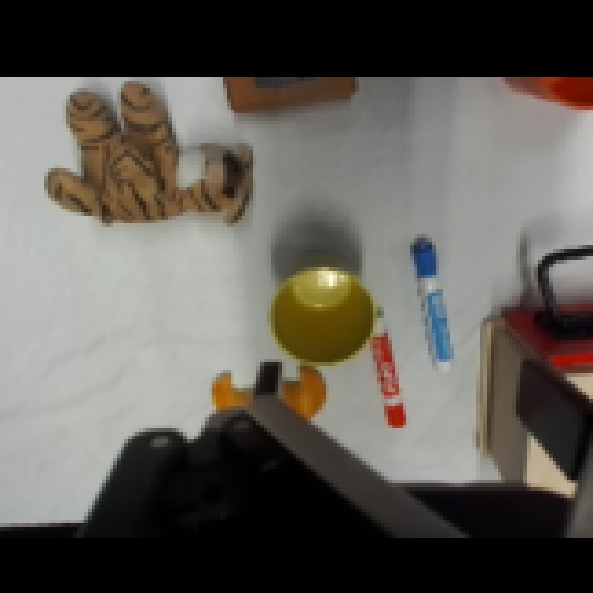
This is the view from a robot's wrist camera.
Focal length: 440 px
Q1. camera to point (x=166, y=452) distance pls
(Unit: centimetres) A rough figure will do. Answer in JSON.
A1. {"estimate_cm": 10}

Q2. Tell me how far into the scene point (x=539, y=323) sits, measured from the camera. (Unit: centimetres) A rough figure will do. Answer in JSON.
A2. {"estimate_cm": 35}

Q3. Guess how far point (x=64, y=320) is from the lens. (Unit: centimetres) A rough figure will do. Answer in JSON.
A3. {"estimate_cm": 41}

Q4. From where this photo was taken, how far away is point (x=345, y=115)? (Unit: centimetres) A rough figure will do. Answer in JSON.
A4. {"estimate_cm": 34}

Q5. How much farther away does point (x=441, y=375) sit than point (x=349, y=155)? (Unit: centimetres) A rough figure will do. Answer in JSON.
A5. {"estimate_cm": 6}

